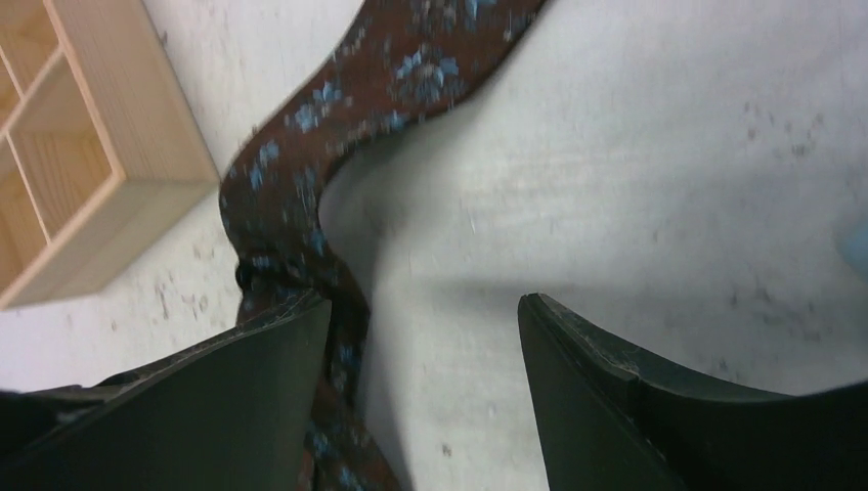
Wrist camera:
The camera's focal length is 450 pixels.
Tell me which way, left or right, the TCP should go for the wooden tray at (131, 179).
left
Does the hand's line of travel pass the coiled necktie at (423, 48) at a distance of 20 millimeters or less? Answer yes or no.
no
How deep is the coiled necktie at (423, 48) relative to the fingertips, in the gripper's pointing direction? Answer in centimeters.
about 9.9 centimeters
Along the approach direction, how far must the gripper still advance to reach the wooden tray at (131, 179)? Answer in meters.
about 0.076 meters
